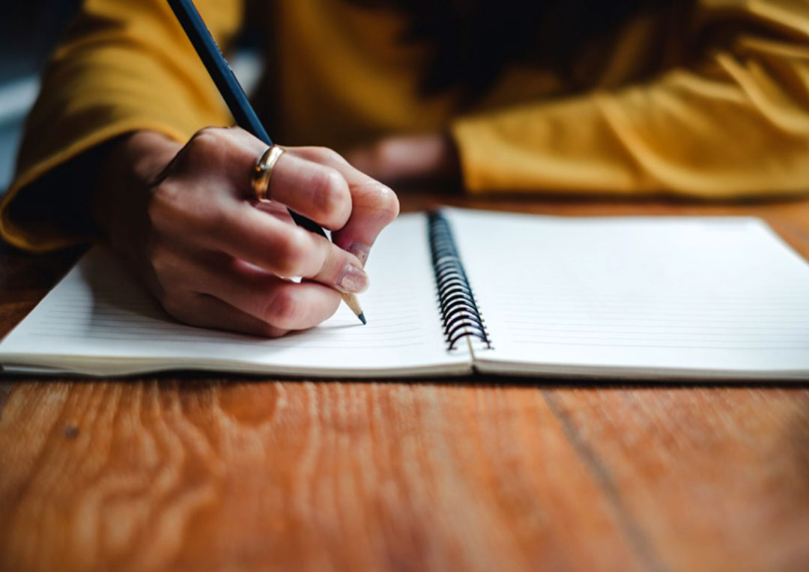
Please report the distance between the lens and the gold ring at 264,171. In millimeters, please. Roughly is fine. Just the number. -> 288
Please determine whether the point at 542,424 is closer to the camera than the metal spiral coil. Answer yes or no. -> yes
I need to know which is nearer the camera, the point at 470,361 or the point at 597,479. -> point at 597,479
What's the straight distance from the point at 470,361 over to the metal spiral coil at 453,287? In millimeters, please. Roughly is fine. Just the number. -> 52
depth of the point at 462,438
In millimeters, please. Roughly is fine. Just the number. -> 270
